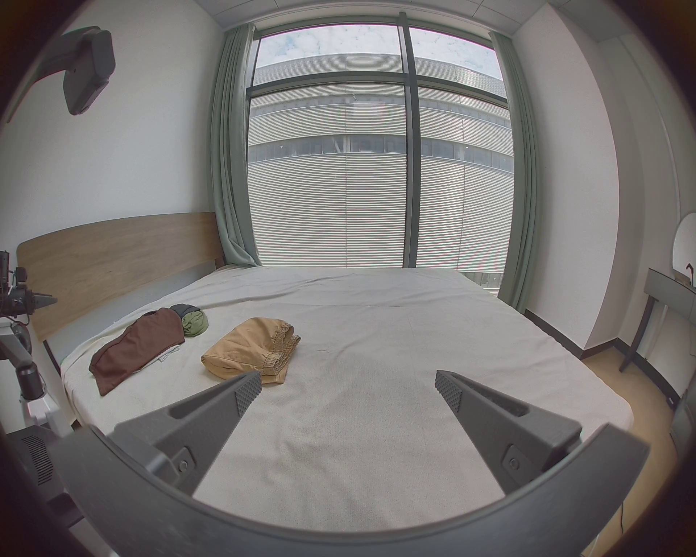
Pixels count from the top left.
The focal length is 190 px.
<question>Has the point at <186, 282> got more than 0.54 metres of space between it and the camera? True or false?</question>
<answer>true</answer>
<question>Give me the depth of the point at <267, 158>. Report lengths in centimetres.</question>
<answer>131.8</answer>
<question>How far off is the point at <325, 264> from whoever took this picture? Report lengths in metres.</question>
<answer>1.570</answer>
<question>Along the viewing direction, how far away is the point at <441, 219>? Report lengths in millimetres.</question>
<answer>1375</answer>
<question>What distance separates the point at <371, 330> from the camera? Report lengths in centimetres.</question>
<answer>62.6</answer>
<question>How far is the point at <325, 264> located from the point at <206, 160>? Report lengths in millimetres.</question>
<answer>1365</answer>
